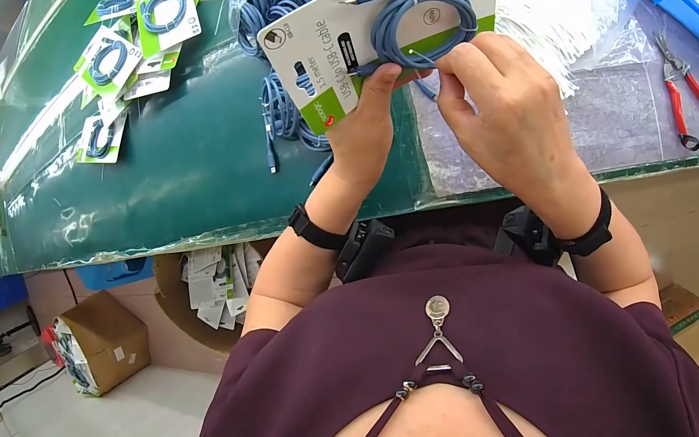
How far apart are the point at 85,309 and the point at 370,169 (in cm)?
206.2

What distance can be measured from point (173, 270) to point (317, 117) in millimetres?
1002

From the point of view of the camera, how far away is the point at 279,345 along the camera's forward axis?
235mm

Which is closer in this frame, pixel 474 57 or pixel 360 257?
pixel 474 57

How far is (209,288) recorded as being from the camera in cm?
97.7

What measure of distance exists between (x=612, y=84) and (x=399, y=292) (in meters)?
0.37

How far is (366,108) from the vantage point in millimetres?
237

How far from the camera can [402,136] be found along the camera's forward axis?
373 mm

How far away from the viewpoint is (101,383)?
1199 mm

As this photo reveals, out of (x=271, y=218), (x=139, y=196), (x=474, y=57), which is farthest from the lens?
(x=139, y=196)

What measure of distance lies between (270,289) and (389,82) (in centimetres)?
25.4

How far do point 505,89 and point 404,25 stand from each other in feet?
0.30

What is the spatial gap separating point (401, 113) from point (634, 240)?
11.59 inches

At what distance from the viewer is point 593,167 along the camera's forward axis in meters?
0.31

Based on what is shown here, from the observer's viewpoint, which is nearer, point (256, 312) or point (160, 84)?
point (256, 312)

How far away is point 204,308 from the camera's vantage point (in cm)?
98.9

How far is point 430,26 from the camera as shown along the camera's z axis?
0.20m

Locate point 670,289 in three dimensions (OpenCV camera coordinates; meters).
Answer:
(1.283, 0.301, 0.798)

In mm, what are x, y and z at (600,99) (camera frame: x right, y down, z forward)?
(306, -149, 291)

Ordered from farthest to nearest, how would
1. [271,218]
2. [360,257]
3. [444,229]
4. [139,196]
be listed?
[139,196] → [271,218] → [444,229] → [360,257]

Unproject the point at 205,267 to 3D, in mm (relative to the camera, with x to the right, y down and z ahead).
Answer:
(-466, 156, 965)

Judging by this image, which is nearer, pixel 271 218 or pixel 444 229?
pixel 444 229

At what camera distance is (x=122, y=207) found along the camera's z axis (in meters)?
0.53
